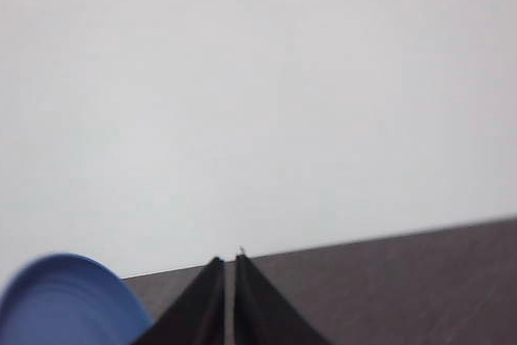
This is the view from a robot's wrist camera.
**Left or right: which lateral move takes the gripper toward the blue plate seen at (65, 316)?**
left

**Looking at this image, if the gripper moves 13 inches forward, will the fingertips travel beyond the blue plate seen at (65, 316)? Write 1 for yes and 0 for no.**
1

